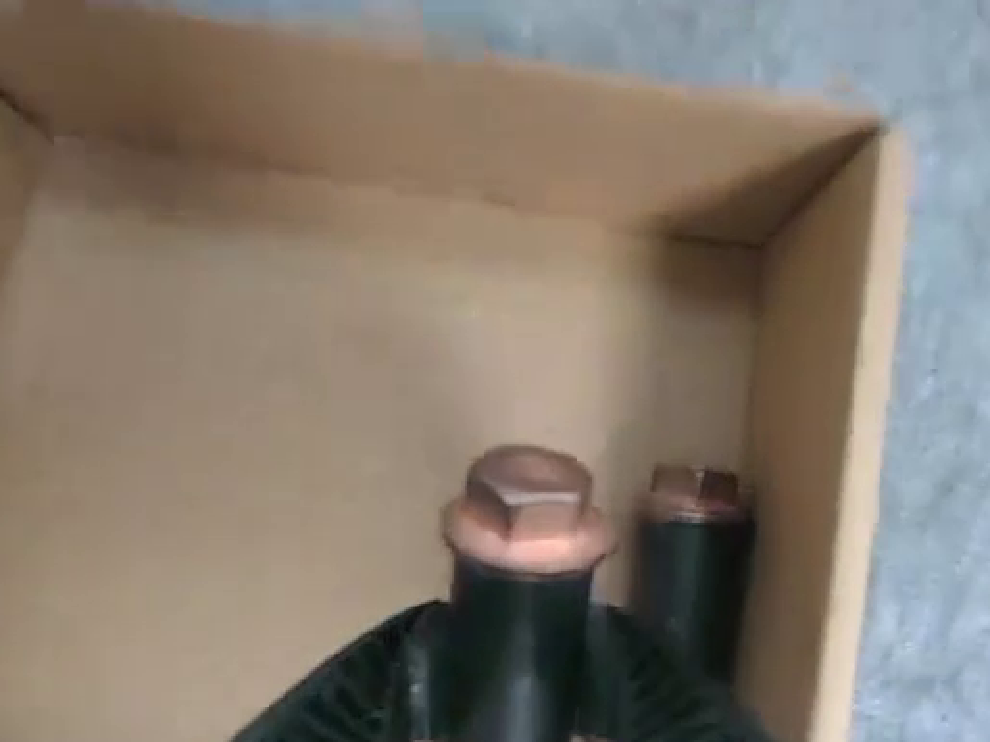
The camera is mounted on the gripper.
Operator: Which is farther away in this picture, the copper bolt seen at (683, 491) or the cardboard box seen at (239, 277)?
Robot: the cardboard box
